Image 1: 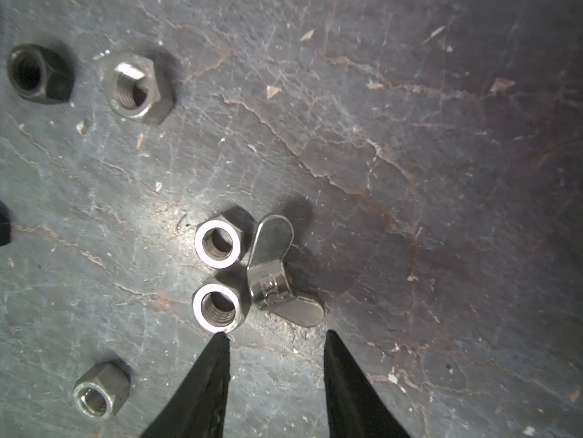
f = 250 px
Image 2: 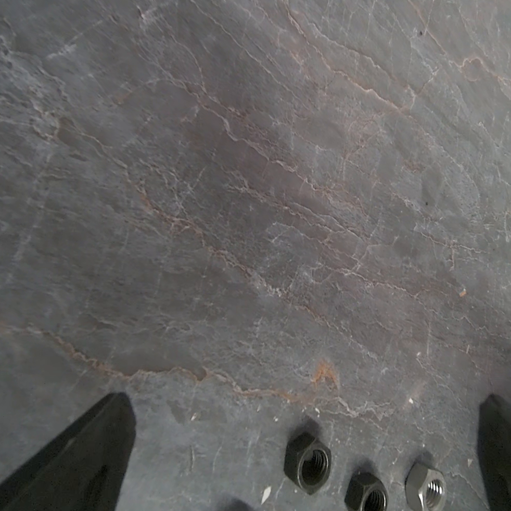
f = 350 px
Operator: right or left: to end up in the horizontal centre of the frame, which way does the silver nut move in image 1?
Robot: right
